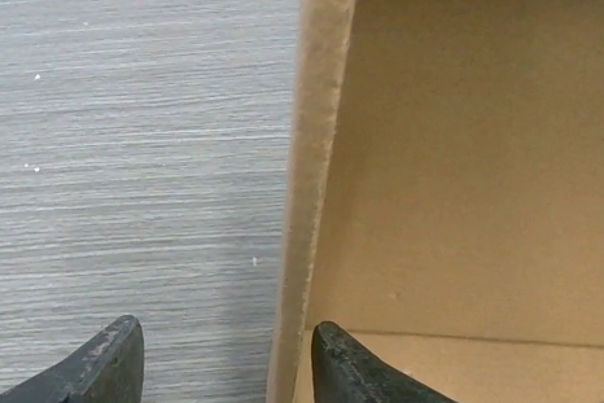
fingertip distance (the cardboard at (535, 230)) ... 11.0 cm.
